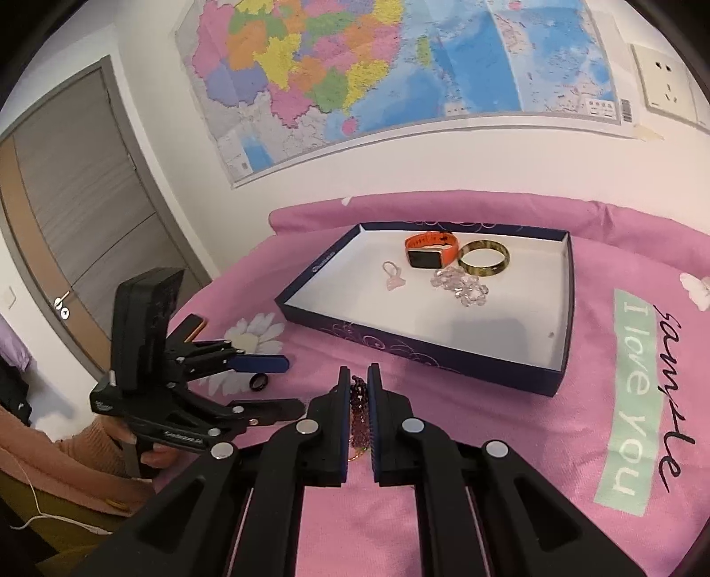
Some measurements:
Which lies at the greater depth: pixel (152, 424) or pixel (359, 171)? pixel (359, 171)
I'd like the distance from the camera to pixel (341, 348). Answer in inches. 10.2
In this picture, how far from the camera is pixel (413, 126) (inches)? 12.9
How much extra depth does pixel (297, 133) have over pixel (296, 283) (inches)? 4.8
